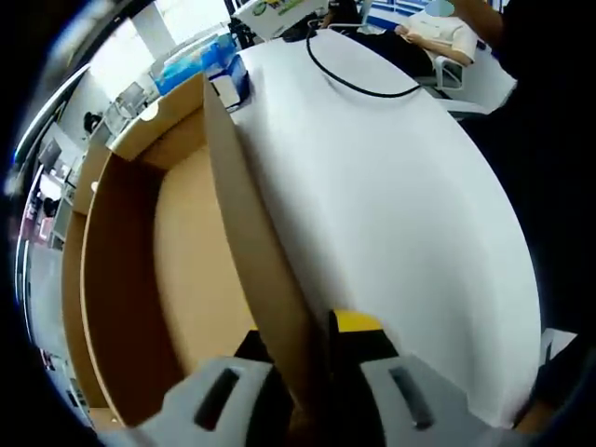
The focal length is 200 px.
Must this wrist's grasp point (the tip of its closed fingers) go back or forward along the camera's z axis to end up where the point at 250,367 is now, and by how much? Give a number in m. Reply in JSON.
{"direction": "back", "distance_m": 0.070}

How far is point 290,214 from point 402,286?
0.336 feet

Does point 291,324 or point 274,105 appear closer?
point 291,324

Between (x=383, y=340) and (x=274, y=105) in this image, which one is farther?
(x=274, y=105)

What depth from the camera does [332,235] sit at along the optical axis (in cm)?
14.6

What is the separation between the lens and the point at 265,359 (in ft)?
0.20

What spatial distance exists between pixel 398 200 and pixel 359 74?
22.4 cm

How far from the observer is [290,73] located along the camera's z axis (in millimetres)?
254

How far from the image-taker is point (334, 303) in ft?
0.42

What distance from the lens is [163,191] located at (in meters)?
0.20

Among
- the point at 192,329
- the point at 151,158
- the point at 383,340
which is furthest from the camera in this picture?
the point at 151,158

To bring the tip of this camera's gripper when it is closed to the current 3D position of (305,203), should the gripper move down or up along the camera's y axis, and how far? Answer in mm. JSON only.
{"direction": "up", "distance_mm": 69}

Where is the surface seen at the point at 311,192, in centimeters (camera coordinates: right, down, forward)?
(0.0, -2.8, 16.2)

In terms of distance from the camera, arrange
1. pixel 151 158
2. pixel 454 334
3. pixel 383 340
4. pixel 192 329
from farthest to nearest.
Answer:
pixel 151 158 → pixel 192 329 → pixel 454 334 → pixel 383 340

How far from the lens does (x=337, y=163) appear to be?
0.553 feet

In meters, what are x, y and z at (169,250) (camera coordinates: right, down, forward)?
(-0.147, 0.025, 0.164)

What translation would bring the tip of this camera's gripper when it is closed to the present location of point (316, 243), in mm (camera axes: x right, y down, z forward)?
(6, -38, 21)

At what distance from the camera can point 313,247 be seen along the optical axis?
0.14 m

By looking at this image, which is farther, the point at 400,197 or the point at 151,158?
the point at 151,158

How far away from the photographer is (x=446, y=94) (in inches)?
30.64

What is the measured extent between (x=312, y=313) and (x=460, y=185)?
6.68 inches

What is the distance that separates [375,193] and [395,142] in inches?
2.57

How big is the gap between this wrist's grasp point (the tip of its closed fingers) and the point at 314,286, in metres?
0.01

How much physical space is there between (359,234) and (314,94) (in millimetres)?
195

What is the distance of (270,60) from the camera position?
0.30 metres

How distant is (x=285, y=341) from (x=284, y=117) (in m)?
0.22

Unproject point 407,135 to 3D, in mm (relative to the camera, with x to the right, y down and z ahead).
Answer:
(99, -93, 169)
